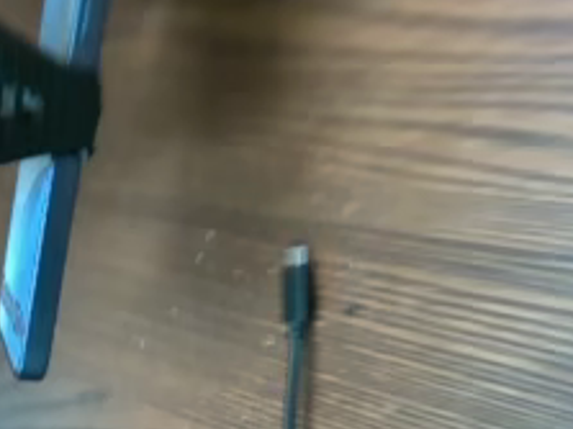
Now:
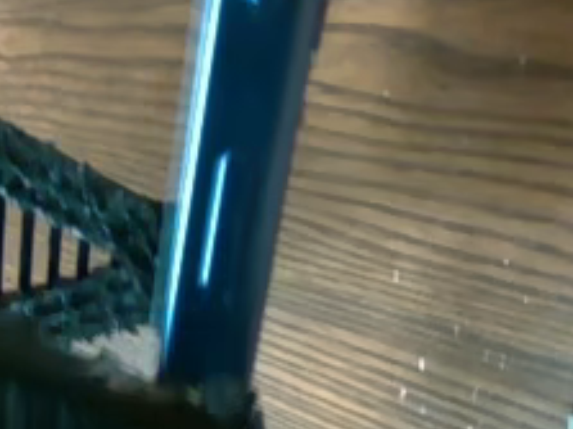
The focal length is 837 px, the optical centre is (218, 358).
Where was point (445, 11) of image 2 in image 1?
[216, 11]
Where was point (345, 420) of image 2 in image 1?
[164, 284]
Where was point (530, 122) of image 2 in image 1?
[261, 73]
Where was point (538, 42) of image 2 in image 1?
[263, 27]
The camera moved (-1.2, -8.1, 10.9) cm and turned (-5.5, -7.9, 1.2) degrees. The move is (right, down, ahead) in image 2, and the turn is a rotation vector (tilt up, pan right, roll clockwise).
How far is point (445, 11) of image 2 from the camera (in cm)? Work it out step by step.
In image 1: (216, 11)
Lens distortion: small
Without the rotation = (216, 11) rotated by (5.5, 7.9, -1.2) degrees = (326, -92)
Disparity in x = 326 - 445 = -119 px
Pixels from centre = 326 - 218 = 108 px
Depth = (focal length * move right - pixels from centre * move ahead) / disparity = (837 * (-1.2) - 108 * 10.9) / (-119) = (-1004.4 - 1177.2) / (-119) = -2181.6 / (-119) = 18.3 cm
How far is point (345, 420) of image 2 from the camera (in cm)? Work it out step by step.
In image 1: (164, 284)
Lens distortion: small
Without the rotation = (164, 284) rotated by (5.5, 7.9, -1.2) degrees = (277, 202)
Disparity in y = 202 - 420 = -218 px
Pixels from centre = 202 - 358 = -156 px
Depth = (focal length * move down - pixels from centre * move ahead) / disparity = (837 * (-8.1) - (-156) * 10.9) / (-218) = (-6779.7 - (-1700.4)) / (-218) = -5079.3 / (-218) = 23.3 cm
